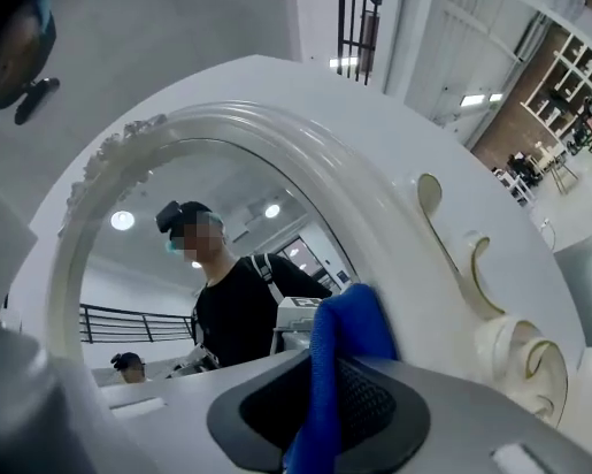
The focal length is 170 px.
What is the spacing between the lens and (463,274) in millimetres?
79

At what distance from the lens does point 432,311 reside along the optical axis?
0.252ft

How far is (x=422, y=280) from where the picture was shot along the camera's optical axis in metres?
0.086

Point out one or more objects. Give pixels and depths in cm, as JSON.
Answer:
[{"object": "cloth", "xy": [332, 389], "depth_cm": 7.0}]

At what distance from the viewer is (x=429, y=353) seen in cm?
6.8

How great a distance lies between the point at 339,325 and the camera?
0.094m

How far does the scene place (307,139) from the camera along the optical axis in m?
0.141

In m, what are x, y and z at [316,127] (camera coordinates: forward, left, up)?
(0.143, -0.016, 0.097)

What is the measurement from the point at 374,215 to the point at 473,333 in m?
0.103

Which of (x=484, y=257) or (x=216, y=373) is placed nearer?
(x=216, y=373)

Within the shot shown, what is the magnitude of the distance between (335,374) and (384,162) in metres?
0.156

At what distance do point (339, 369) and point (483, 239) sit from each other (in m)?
0.132

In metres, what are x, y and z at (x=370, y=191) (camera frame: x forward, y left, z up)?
(0.115, -0.052, 0.033)

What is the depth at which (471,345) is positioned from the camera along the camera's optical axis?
2.37 inches

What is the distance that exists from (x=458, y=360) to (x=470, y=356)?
11mm

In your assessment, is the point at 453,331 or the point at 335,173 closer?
the point at 453,331

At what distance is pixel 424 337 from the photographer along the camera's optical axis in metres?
0.073

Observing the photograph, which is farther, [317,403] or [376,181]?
[376,181]
